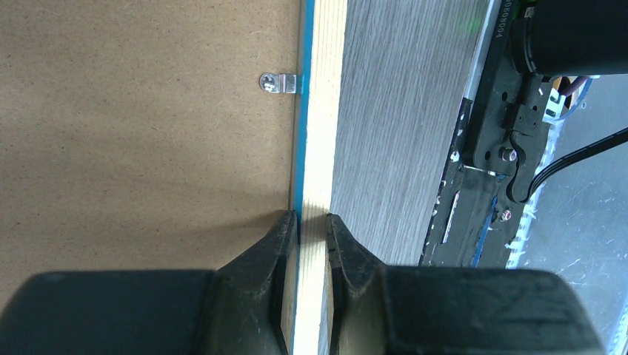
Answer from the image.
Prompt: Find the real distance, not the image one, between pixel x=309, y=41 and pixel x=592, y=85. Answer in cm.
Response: 28.9 centimeters.

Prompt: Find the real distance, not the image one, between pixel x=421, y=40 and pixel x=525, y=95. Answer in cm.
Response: 9.5 centimeters.

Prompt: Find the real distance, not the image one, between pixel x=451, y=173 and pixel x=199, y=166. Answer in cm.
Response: 16.4 centimeters.

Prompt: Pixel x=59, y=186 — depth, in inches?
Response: 4.2 inches.

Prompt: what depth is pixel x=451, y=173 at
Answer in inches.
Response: 8.5 inches.

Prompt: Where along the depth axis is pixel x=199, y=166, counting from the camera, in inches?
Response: 5.0 inches.

